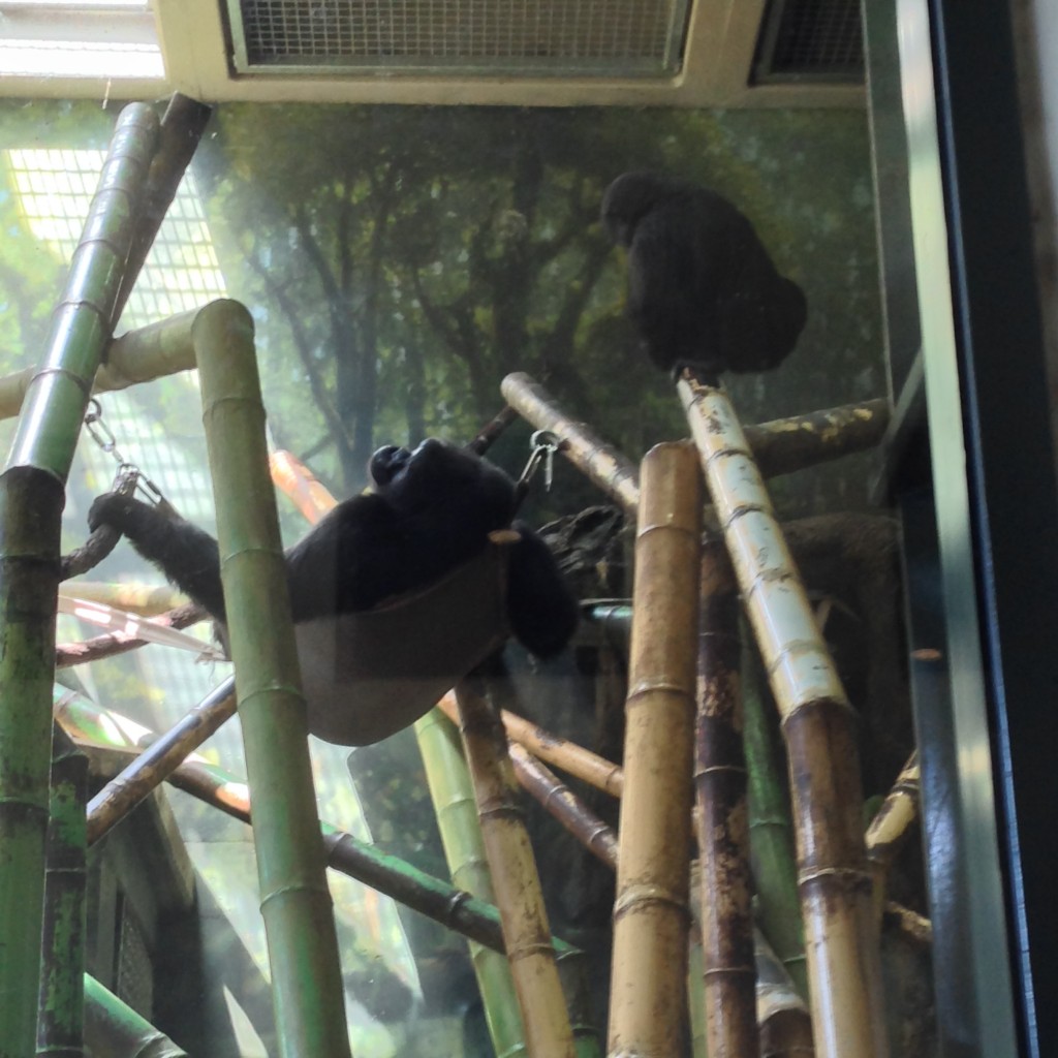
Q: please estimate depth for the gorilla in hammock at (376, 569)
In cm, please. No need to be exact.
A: Estimated at 492 centimetres.
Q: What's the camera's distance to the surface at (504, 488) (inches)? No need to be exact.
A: 201 inches from the camera.
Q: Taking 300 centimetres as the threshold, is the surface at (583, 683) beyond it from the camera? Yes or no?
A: yes
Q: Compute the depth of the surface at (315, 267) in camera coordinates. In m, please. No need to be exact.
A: It's about 5.27 metres away.
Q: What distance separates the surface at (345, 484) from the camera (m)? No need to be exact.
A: About 5.07 metres from the camera.
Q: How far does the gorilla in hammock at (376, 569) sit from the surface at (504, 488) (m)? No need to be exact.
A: That's roughly 0.44 metres.
